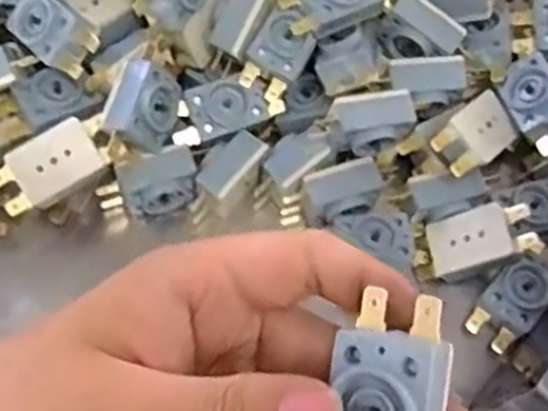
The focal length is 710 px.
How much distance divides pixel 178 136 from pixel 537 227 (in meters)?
0.18

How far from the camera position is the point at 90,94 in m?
0.34

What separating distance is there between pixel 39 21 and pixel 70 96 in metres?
0.04

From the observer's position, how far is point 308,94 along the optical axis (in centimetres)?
36.3

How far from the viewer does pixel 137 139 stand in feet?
1.08

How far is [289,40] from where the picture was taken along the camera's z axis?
1.116 feet

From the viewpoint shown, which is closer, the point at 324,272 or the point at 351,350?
the point at 351,350

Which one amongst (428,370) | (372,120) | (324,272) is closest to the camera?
(428,370)

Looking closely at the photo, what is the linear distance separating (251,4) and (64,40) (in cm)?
9.0

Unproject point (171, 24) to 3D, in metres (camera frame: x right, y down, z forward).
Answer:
(-0.050, -0.087, 0.343)

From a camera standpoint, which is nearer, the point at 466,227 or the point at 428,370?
the point at 428,370

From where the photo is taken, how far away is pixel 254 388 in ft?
0.57

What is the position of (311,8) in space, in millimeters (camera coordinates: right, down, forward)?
(17, -91, 328)

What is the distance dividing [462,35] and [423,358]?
0.22 metres

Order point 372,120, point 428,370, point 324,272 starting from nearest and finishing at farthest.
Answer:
point 428,370, point 324,272, point 372,120

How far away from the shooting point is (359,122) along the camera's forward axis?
0.33 meters

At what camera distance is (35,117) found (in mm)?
334

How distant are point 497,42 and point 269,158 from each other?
0.417 ft

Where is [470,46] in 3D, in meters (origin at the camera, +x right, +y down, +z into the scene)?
(0.098, -0.079, 0.353)

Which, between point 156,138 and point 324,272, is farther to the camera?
point 156,138

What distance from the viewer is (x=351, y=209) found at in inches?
13.40

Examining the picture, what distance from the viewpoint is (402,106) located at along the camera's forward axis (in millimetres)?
333
